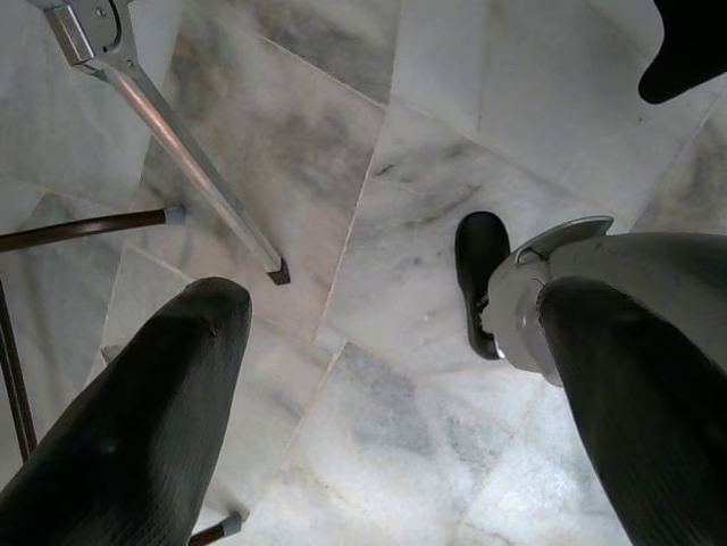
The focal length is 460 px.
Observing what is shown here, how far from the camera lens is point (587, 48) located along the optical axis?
579 mm

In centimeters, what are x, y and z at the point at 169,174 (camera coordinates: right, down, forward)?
(-27.9, -13.7, 66.1)

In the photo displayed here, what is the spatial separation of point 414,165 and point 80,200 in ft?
1.62

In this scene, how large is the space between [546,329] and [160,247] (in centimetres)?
67.0

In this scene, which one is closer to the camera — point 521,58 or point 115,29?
point 115,29

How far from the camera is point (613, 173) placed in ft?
1.94

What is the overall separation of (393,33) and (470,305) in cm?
36.8

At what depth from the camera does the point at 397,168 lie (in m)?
0.62

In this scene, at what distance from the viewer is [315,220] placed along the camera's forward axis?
0.64 meters

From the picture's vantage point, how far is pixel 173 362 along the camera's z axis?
6.8cm

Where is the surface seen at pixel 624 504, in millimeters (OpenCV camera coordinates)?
(42, 37, 74)

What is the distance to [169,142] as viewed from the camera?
1.326ft

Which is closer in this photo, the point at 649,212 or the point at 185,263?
the point at 649,212

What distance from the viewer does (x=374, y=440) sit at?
2.165ft

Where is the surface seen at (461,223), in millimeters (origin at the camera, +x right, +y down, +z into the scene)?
(128, -63, 617)

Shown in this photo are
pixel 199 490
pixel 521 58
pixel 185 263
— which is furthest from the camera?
pixel 185 263

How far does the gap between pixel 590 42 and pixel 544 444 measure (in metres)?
0.53

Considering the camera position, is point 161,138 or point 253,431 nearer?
point 161,138

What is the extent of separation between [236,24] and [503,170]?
16.11 inches

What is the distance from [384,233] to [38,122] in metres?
0.54

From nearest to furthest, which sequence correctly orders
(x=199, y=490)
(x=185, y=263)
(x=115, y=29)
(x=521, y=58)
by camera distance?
(x=199, y=490), (x=115, y=29), (x=521, y=58), (x=185, y=263)

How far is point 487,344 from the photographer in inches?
23.55

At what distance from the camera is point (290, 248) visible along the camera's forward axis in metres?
0.65
